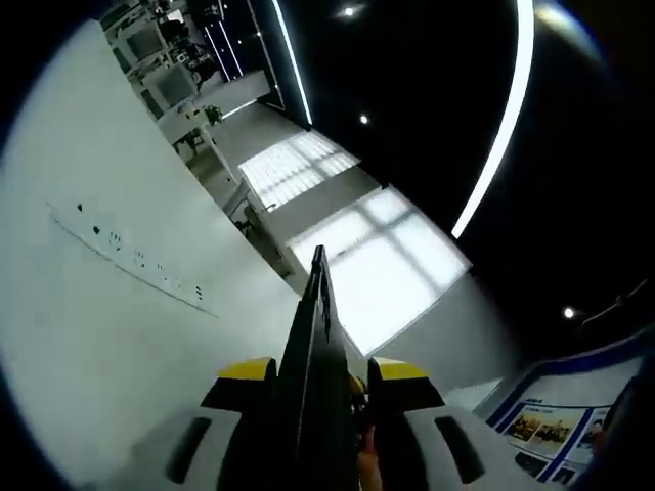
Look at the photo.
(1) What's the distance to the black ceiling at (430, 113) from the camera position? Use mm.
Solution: Depth: 1806 millimetres.
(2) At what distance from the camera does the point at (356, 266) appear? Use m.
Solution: Around 2.570 metres.
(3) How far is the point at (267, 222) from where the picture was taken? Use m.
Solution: 3.139 metres from the camera.
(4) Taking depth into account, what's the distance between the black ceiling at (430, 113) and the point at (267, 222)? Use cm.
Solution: Somewhere around 267.0 centimetres.
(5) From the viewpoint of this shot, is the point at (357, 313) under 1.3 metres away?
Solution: Nope.
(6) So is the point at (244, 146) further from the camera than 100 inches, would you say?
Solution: Yep.
